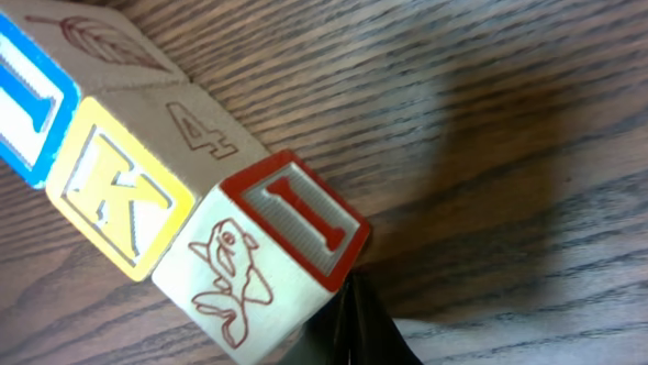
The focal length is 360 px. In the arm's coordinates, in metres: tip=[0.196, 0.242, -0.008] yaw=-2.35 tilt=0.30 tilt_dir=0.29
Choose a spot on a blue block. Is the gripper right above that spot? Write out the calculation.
Blue block: pixel (40, 93)
Spot straight below the gripper: (351, 288)
Offset right in the picture ≈ -0.061 m
Offset up in the picture ≈ 0.053 m
Picture right, in the arm's axes = (cos(yaw), sin(yaw)) = (cos(-2.35), sin(-2.35)) = (-0.703, -0.711)
Picture up, in the arm's axes = (-sin(yaw), cos(yaw)) = (0.711, -0.703)
Move = offset right · picture right + offset up · picture up = -0.061 · (-0.703, -0.711) + 0.053 · (0.711, -0.703) = (0.081, 0.006) m
New position = tip + move = (0.196, 0.242) + (0.081, 0.006) = (0.277, 0.248) m
Distance to move = √(0.081² + 0.006²) = 0.081 m
Lined up (within 0.02 m)? 0.081 ≥ 0.02, so no
